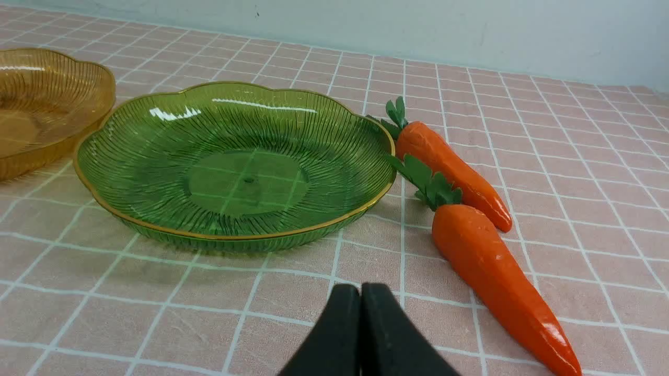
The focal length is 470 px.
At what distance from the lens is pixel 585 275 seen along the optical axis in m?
0.357

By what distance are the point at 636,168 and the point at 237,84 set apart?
42.5 cm

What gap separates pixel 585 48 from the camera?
2.257 ft

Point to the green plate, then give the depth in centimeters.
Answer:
(157,151), 40.8 centimeters

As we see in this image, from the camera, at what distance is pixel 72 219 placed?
0.346m

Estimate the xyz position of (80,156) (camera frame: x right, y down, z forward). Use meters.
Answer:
(-0.188, -0.029, 0.340)

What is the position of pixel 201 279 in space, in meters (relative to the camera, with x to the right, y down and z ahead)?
(-0.094, 0.054, 0.311)

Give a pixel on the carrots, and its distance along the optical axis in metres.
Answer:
[454,167], 0.405 metres

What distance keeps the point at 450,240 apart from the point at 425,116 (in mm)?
257

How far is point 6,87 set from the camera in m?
0.468

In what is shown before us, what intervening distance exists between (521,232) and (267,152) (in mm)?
236

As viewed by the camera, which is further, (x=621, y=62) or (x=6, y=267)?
(x=621, y=62)

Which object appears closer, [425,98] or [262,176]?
[262,176]

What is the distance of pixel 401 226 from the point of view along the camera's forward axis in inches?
15.03

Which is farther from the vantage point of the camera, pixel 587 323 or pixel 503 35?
pixel 503 35

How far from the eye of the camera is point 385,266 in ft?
1.123

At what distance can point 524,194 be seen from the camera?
44.3 cm

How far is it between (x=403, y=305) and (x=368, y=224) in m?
0.083

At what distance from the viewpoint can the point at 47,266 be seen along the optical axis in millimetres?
308
